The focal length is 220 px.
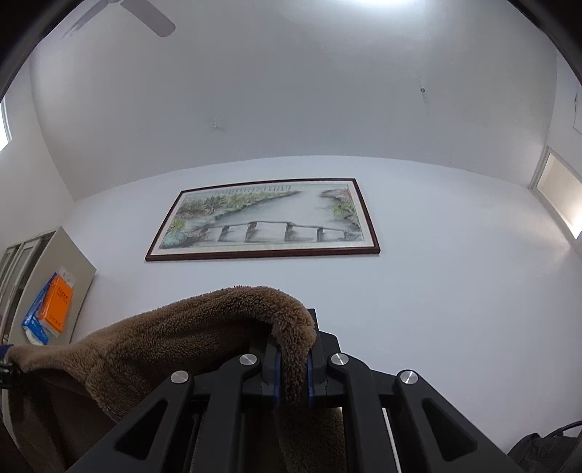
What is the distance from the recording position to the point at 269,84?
3.951 feet

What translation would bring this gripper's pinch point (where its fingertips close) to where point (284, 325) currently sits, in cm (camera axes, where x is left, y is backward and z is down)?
(0.5, 3.5, -0.4)

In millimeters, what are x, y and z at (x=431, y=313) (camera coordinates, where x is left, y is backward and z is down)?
(-540, -739, 245)

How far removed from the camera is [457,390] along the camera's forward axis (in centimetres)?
52.3

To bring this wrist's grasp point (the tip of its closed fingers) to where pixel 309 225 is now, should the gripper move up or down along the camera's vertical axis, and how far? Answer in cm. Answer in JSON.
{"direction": "up", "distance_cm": 16.3}

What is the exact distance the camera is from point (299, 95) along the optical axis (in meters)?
1.270

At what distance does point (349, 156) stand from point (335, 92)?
0.527m

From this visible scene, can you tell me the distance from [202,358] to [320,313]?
2.348ft

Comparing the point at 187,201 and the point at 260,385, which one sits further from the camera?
the point at 187,201

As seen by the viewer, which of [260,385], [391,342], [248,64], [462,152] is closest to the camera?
[260,385]

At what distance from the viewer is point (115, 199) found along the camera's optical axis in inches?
61.00

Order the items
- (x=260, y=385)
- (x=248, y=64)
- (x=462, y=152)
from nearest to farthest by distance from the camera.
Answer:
(x=260, y=385) < (x=248, y=64) < (x=462, y=152)

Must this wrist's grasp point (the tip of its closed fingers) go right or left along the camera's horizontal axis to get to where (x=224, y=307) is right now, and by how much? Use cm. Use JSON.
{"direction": "left", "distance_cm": 3.6}

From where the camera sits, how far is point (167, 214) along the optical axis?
1269mm

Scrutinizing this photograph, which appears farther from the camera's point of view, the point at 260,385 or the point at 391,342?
the point at 391,342

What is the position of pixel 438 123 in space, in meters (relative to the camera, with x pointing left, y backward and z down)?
(-1.151, -1.291, -1.018)

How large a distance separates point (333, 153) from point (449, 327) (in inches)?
56.85

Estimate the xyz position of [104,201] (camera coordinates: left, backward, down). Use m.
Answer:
(1.857, -1.569, -0.491)

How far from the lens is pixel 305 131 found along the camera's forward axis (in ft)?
4.881

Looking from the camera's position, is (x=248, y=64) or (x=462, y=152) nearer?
(x=248, y=64)

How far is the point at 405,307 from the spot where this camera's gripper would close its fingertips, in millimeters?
795

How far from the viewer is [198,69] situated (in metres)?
1.056

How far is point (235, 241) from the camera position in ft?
3.481

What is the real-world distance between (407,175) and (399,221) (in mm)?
572

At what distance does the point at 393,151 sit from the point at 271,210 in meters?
1.149

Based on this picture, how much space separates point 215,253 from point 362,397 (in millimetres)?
1039

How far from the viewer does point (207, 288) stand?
0.892 meters
